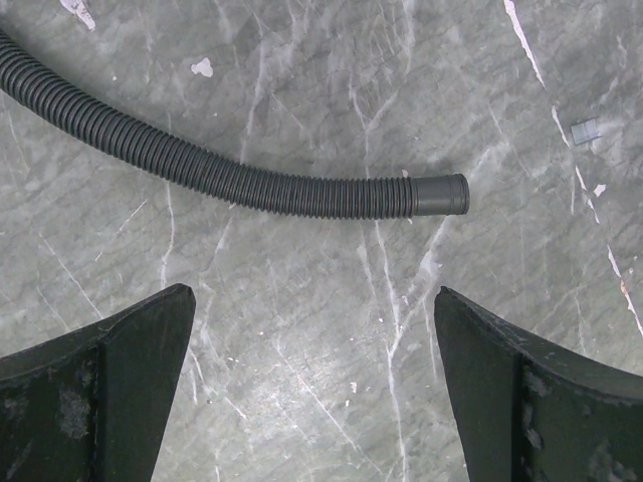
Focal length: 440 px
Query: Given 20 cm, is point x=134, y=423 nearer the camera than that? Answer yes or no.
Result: yes
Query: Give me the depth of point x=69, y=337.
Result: roughly 9.8 cm
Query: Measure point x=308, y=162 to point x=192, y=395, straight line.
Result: roughly 17.1 cm
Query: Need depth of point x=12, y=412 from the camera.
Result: roughly 6.6 cm
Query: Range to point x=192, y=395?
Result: roughly 28.9 cm
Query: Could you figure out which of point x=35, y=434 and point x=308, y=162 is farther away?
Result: point x=308, y=162
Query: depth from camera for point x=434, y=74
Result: roughly 26.2 cm
